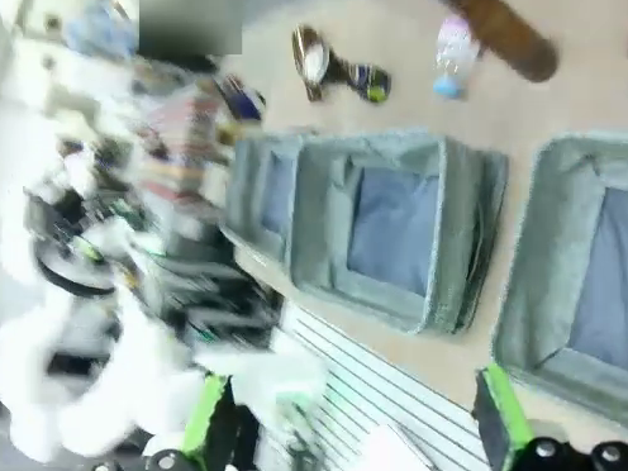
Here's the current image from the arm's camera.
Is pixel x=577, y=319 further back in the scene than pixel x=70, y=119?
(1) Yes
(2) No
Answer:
(2)
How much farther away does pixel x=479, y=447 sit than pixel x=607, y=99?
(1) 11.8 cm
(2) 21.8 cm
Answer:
(2)
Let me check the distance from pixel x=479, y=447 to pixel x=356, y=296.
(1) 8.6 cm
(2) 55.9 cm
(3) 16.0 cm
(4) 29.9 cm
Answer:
(4)
